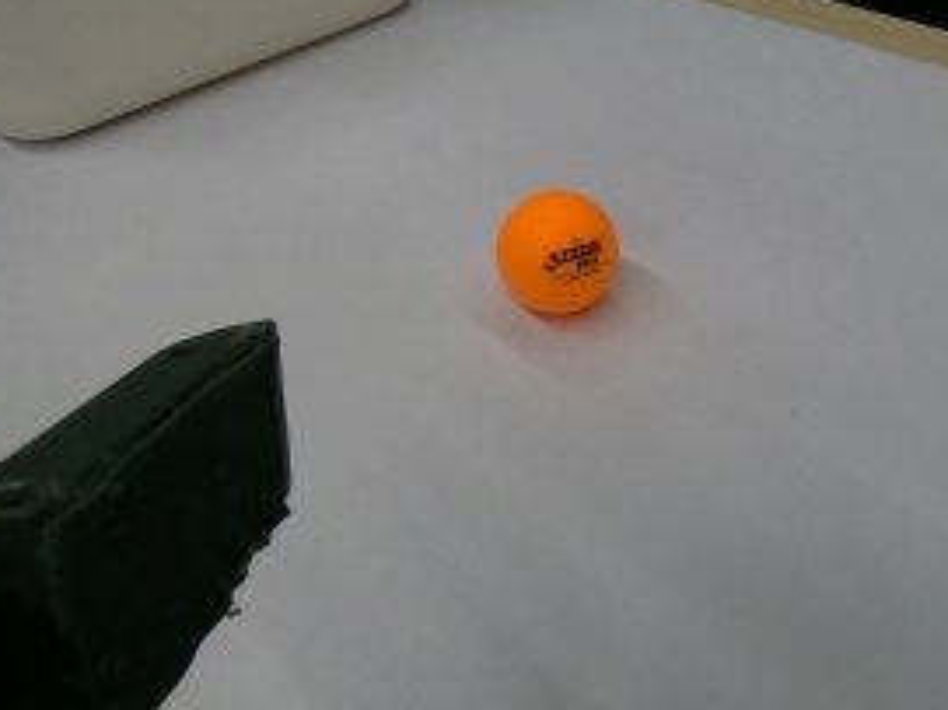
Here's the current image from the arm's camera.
Query: gripper aperture needed for the ball?
Result: It measures about 37 millimeters.
